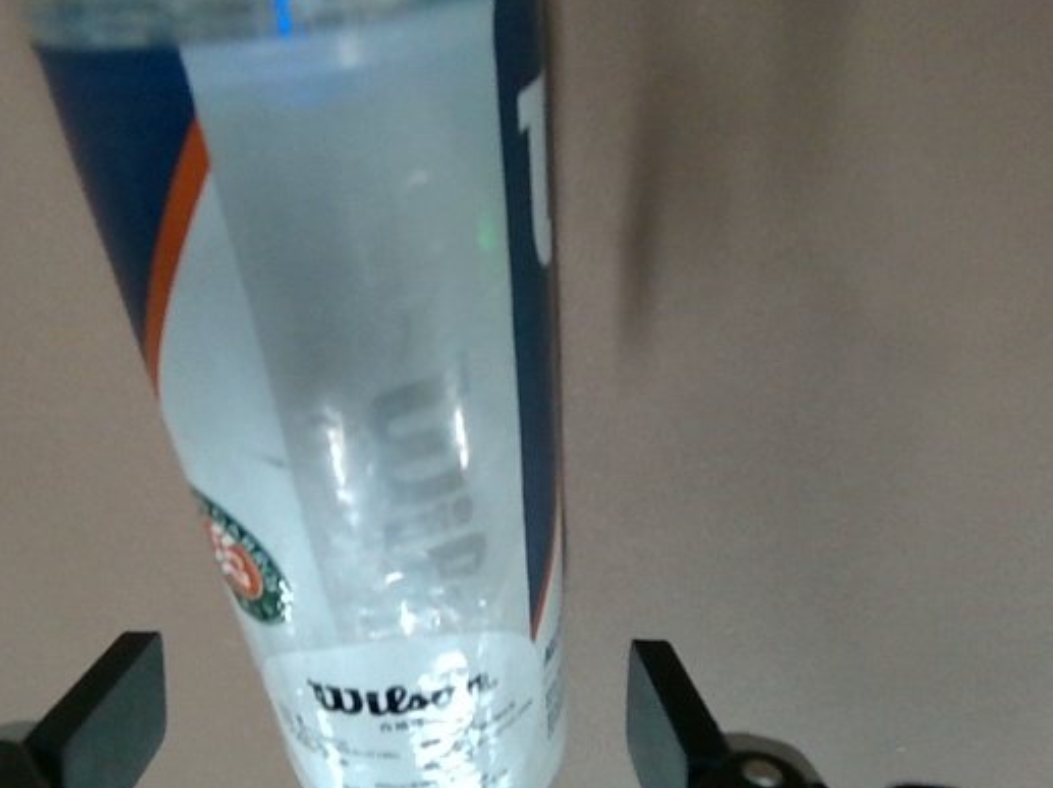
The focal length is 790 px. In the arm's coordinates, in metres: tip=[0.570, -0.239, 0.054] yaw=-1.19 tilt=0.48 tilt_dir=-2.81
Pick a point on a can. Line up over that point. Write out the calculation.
Can: at (298, 92)
Spot straight below the gripper: (396, 685)
Gap right in the image ≈ -0.004 m
Gap up in the image ≈ 0.121 m
Image right, in the arm's axes = (cos(yaw), sin(yaw)) = (cos(-1.19), sin(-1.19)) = (0.372, -0.928)
Image up, in the arm's axes = (-sin(yaw), cos(yaw)) = (0.928, 0.372)
Move = gap right × image right + gap up × image up = -0.004 × (0.372, -0.928) + 0.121 × (0.928, 0.372) = (0.111, 0.049) m
Goal = tip + move = (0.570, -0.239) + (0.111, 0.049) = (0.681, -0.190) m
Length of the move = √(0.111² + 0.049²) = 0.121 m
Lined up already (within 0.02 m)? 0.121 ≥ 0.02, so no
